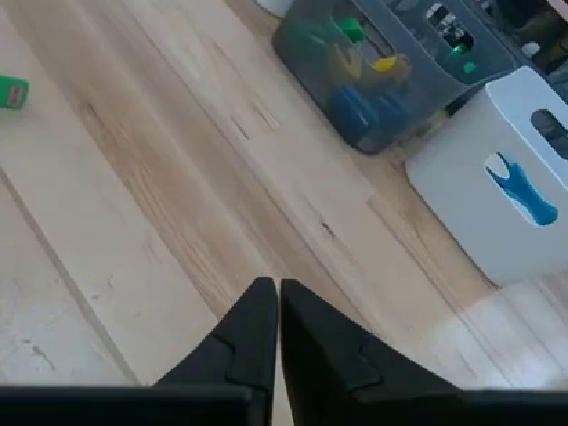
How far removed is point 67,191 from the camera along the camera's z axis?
17.6 cm

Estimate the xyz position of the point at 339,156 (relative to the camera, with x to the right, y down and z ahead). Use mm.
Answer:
(37, -39, 319)

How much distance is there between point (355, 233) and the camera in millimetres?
283

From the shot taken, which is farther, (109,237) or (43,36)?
(43,36)

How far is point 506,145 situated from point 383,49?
10.1cm

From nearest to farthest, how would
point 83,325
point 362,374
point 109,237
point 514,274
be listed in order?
1. point 362,374
2. point 83,325
3. point 109,237
4. point 514,274

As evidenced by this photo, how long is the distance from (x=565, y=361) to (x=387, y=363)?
35.8 centimetres

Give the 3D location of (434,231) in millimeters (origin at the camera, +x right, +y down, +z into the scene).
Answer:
(108, 14, 342)

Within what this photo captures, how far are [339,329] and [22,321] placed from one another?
4.56 inches

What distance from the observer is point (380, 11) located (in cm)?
30.3

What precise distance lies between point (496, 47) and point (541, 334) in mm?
248

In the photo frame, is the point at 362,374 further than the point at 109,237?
No

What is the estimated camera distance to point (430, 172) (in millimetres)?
344

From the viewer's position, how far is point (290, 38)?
0.333m

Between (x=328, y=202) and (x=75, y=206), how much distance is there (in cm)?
15.5

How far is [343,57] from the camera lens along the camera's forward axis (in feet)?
1.047

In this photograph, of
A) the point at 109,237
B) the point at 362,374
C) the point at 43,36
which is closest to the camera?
the point at 362,374

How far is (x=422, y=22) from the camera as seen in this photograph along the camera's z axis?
1.519 feet

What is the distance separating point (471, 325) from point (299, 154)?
15.8 cm

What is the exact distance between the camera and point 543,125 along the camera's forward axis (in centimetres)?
46.4

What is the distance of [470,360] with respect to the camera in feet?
0.926

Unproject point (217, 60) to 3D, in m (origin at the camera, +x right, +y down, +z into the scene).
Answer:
(-0.044, -0.100, 0.294)

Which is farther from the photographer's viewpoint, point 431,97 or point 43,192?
point 431,97
